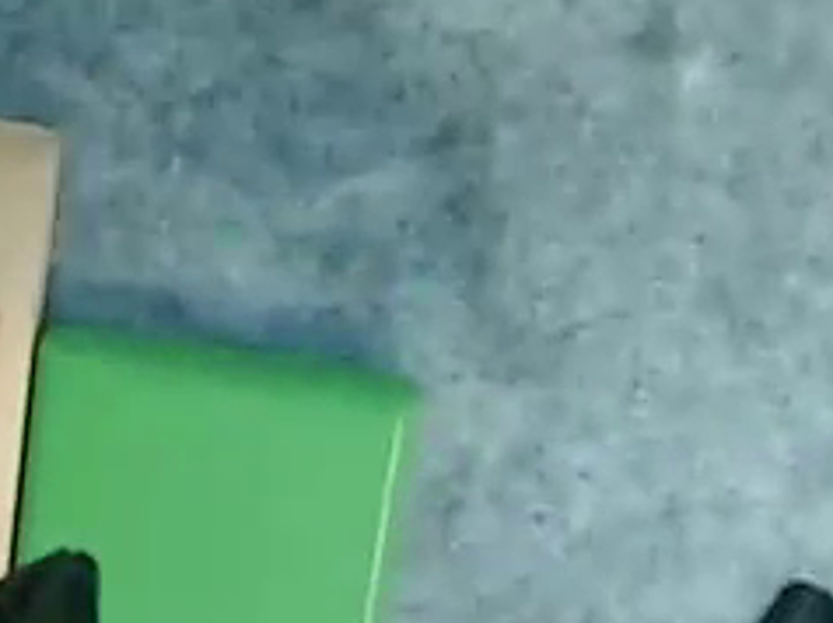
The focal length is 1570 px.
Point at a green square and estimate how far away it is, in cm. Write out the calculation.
Pixel: (222, 481)
Edge pixels: (24, 504), (384, 555)
Size in the image = sqrt((384 - 24)**2 + (555 - 504)**2) = 364 px
Physical size ~ 3.4 cm
Distance = focal length * physical size / size in the image = 1570 * 3.4 / 364 = 14.7 cm
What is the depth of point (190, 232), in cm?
15.0
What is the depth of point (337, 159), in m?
0.148
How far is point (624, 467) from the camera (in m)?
0.154
